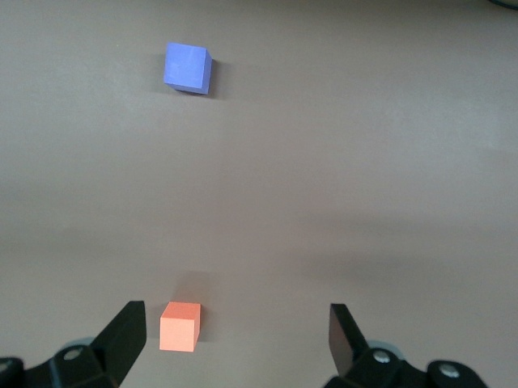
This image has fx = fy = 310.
[request] Align with the orange block seen at (180,317): left or right?
[reply] Left, judging by the image.
[request] Align with the blue block seen at (188,62): left or right?
[reply] Left, judging by the image.
[request] how far forward along the gripper's axis is the orange block seen at (180,317) relative to the finger tips
I need it in millimetres.
[reply] Approximately 369 millimetres.
[request] What advance is still needed to bring the fingertips level with the blue block seen at (188,62)? I need it in millimetres.
[reply] Something like 337 millimetres.
